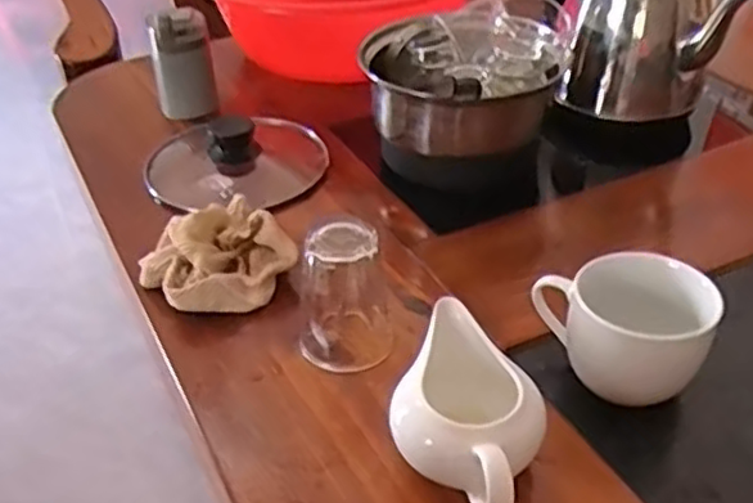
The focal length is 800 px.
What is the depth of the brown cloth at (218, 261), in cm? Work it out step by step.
Edges: (138, 260), (298, 259)
Real size ≈ 11.1 cm
Apparent size = √((298 - 138)² + (260 - 259)²) = 160 px
Depth = focal length · real size / apparent size = 800 · 11.1 / 160 = 55.5 cm
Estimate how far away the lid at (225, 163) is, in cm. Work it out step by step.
Edges: (144, 165), (330, 159)
Real size ≈ 15.9 cm
Apparent size = √((330 - 144)² + (165 - 159)²) = 186 px
Depth = focal length · real size / apparent size = 800 · 15.9 / 186 = 68.4 cm
